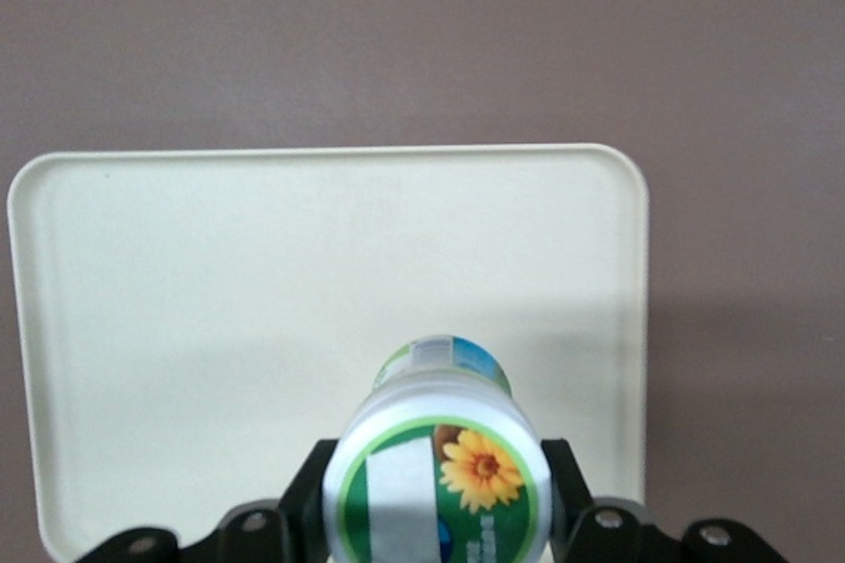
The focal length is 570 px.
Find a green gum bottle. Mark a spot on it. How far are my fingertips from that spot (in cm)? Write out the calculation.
Where the fingertips would meet: at (445, 459), depth ~ 15.5 cm
Green gum bottle: at (438, 497), depth ~ 12.8 cm
Ahead = object depth - fingertip depth = 12.8 - 15.5 = -2.7 cm
Right of the fingertips ~ 0.0 cm
Down from the fingertips ~ -0.1 cm
Distance = sqrt(ahead**2 + right**2 + down**2) = sqrt((-2.7)**2 + 0.0**2 + (-0.1)**2) = 2.7 cm
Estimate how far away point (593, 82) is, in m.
0.34
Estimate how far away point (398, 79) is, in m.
0.34
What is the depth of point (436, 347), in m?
0.18
